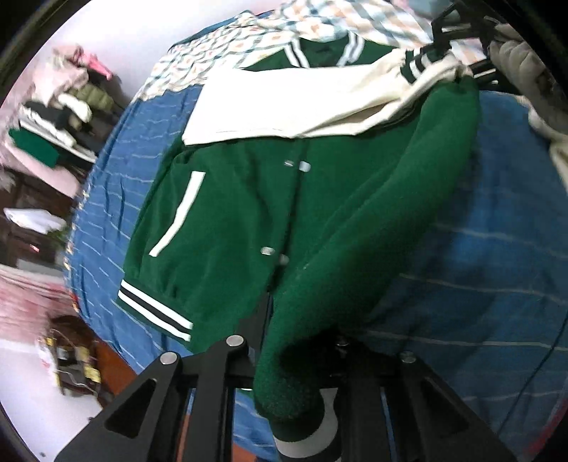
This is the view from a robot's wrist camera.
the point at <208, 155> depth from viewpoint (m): 0.331
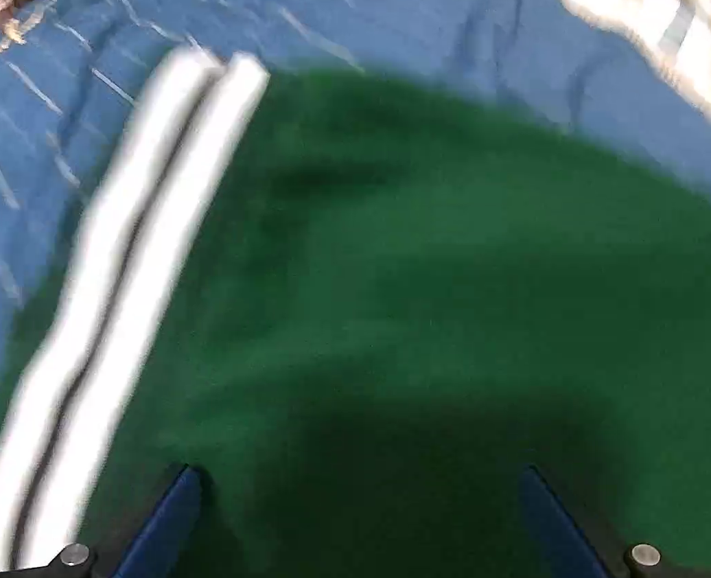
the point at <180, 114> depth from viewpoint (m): 0.142
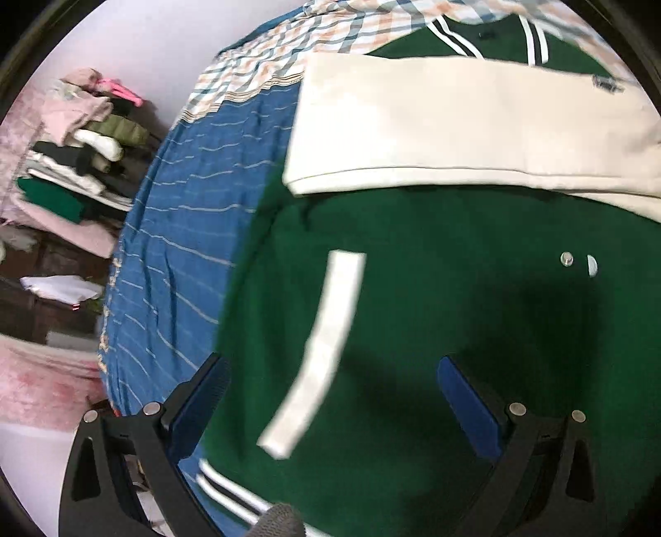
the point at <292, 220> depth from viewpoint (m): 0.209
